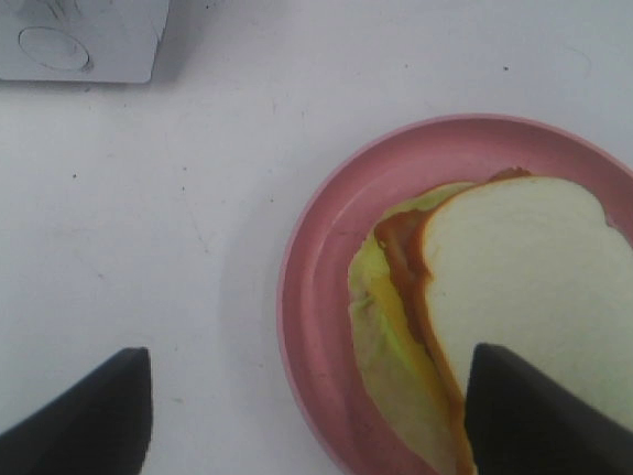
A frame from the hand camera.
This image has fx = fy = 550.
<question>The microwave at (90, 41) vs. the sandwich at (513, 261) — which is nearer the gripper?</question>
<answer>The sandwich.</answer>
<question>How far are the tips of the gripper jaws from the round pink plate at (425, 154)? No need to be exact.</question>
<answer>~22 cm.</answer>
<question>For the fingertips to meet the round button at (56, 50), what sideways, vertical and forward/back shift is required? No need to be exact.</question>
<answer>Left by 13 cm / up by 6 cm / forward by 22 cm.</answer>
